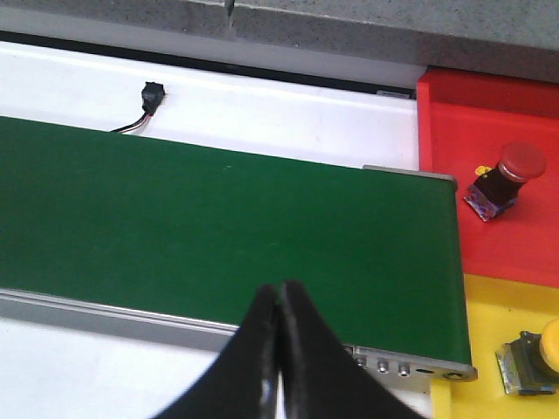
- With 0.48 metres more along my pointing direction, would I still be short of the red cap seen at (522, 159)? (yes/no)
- no
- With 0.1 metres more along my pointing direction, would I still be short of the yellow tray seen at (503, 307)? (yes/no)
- yes
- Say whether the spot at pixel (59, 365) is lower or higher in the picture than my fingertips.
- lower
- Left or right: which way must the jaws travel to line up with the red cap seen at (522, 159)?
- right
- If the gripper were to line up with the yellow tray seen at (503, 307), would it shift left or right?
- right
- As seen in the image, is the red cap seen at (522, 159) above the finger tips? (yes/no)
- yes
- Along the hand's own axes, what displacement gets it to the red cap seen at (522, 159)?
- 0.204 metres right, then 0.023 metres down, then 0.247 metres forward
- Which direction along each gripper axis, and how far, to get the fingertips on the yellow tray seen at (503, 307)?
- 0.191 metres right, then 0.144 metres down, then 0.210 metres forward
